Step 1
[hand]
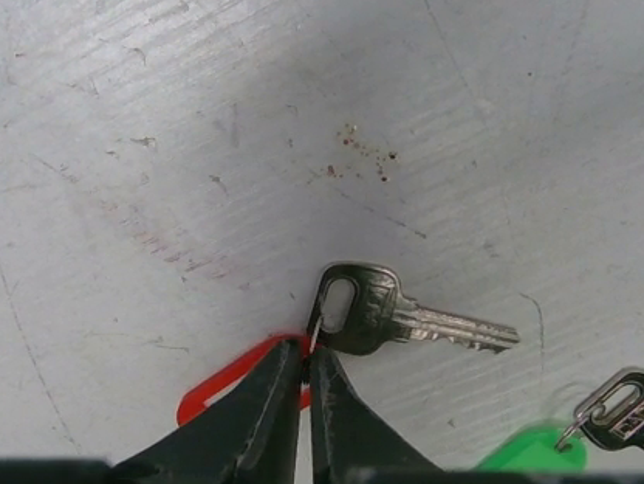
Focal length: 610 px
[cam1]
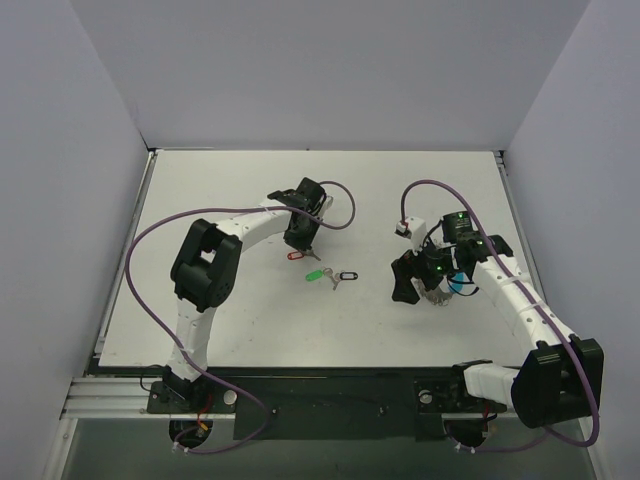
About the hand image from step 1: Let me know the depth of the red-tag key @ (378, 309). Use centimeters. The red-tag key @ (378, 309) has a depth from the camera of 14.9 cm.
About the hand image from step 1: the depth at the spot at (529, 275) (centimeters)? The distance between the lens and the spot at (529, 275) is 14.5 cm.
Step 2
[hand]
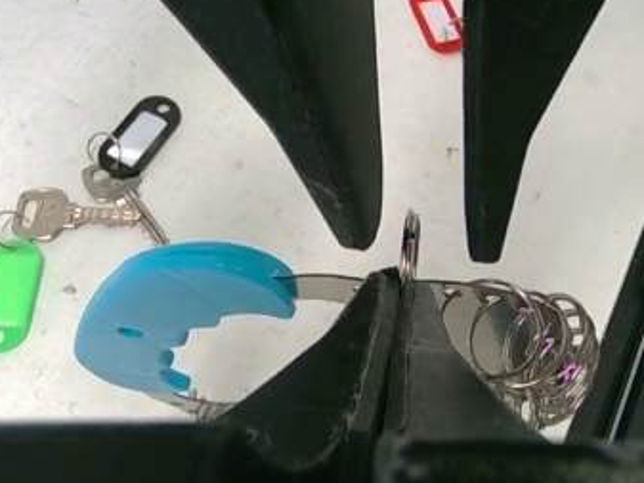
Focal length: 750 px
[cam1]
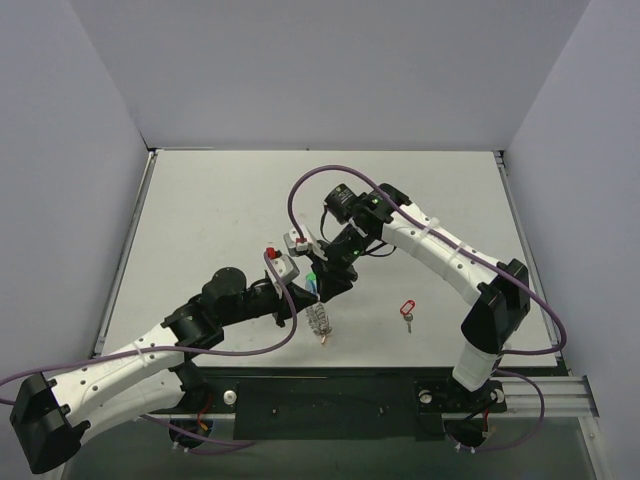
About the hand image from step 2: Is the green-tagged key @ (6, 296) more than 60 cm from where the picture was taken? no
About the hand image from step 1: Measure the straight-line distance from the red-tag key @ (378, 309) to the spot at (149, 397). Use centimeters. The segment joining the red-tag key @ (378, 309) and the spot at (149, 397) has a length of 6.7 cm.
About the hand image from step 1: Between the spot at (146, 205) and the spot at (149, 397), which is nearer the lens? Of the spot at (146, 205) and the spot at (149, 397), the one nearer the lens is the spot at (146, 205).
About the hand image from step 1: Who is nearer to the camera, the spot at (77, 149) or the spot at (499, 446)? Of the spot at (77, 149) and the spot at (499, 446), the shallower in depth is the spot at (77, 149).
